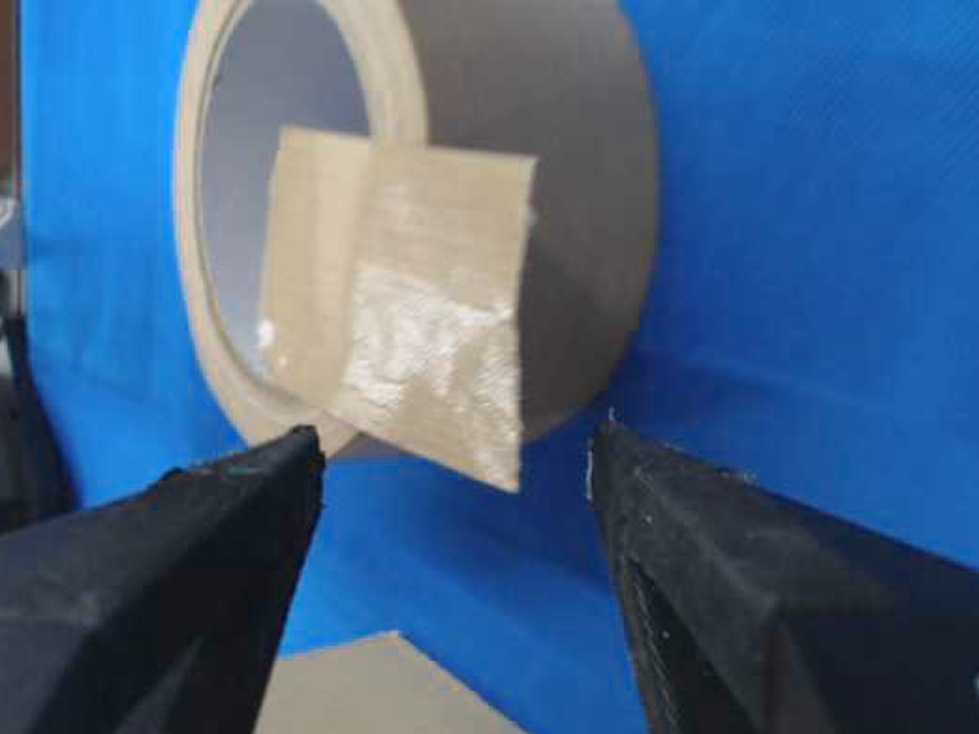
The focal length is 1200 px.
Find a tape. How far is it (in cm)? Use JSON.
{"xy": [404, 299], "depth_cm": 19.2}
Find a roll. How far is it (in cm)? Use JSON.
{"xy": [572, 179], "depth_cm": 19.8}
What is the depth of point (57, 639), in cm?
7.3
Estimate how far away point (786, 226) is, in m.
0.19
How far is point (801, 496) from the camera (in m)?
0.19
